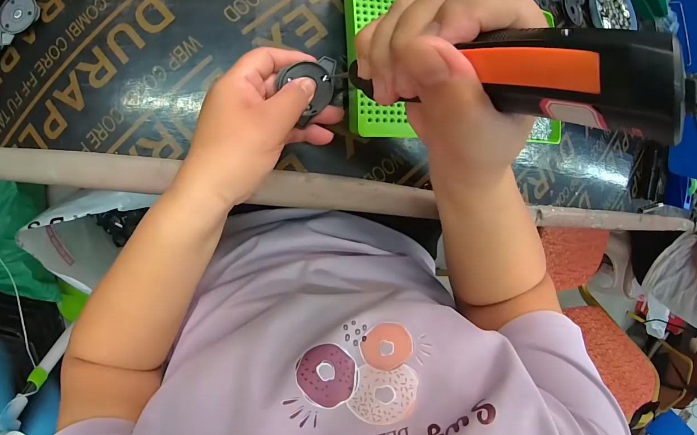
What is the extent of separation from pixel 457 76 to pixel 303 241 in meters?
0.255

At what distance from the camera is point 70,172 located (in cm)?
23.2

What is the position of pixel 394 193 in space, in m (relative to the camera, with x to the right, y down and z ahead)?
(0.043, -0.022, 0.321)

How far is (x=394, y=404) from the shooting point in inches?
8.00

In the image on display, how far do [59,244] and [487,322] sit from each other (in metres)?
0.671

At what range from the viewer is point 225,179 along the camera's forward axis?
0.683 feet

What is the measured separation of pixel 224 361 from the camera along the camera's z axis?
213 mm

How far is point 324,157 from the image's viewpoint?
0.996 feet

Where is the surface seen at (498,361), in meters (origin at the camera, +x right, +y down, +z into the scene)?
(0.107, 0.097, 0.208)

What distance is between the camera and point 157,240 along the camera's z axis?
0.697ft

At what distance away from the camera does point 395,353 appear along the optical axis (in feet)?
0.739

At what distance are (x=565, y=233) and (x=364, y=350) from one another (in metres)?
0.860

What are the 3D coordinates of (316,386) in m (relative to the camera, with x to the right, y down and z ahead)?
(-0.016, 0.108, 0.201)

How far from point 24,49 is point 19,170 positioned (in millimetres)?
125

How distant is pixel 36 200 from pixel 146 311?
0.922 metres

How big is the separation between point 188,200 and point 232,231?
0.173 m

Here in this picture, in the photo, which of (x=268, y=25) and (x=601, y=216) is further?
(x=601, y=216)

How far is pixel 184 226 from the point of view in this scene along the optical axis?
21.0 cm

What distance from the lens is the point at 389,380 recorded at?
0.701 feet

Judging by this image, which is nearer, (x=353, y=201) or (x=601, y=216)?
(x=353, y=201)
